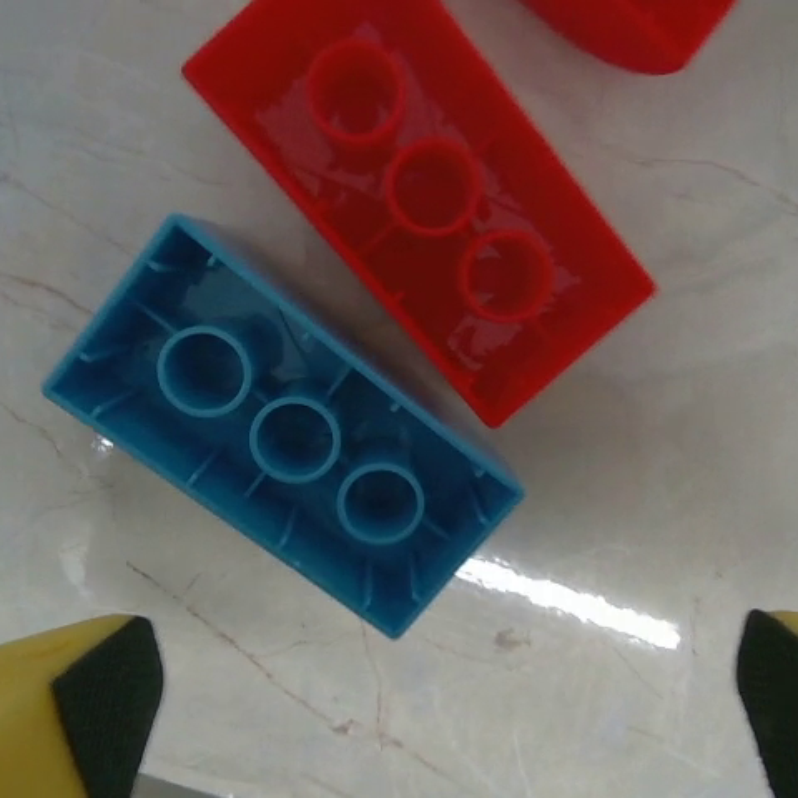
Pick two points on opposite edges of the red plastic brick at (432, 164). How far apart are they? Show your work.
Physical span ≈ 3.1 cm
Edges: (336, 248), (511, 97)
Apparent span = √((511 − 336)² + (248 − 97)²) = 231 px
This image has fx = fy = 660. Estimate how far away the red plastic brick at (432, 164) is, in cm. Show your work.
Depth = focal length × physical span ÷ apparent span = 660 × 3.1 ÷ 231 = 8.9 cm
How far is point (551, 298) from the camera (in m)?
0.097
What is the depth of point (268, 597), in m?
0.123
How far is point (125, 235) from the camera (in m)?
0.107
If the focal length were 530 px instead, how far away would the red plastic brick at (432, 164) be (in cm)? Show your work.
Depth = focal length × physical span ÷ apparent span = 530 × 3.1 ÷ 231 = 7.1 cm
